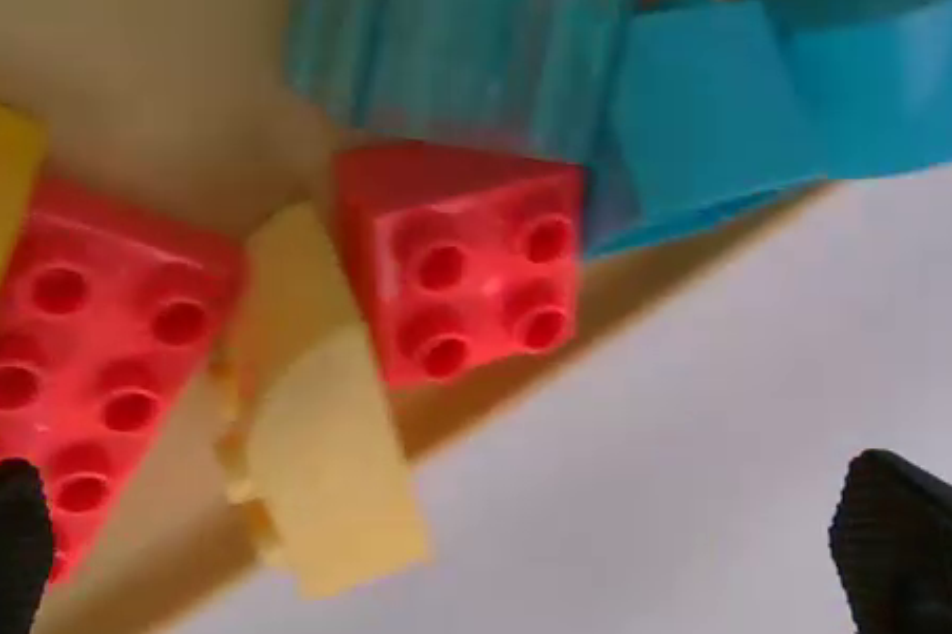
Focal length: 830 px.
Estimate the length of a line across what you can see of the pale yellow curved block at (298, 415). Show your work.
Actual size ≈ 5.4 cm
Opposite edges: (249, 256), (352, 586)
Size in pixels = sqrt((352 - 249)^2 + (586 - 256)^2) = 346 px
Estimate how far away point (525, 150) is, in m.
0.113
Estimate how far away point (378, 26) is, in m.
0.098
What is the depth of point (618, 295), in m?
0.157
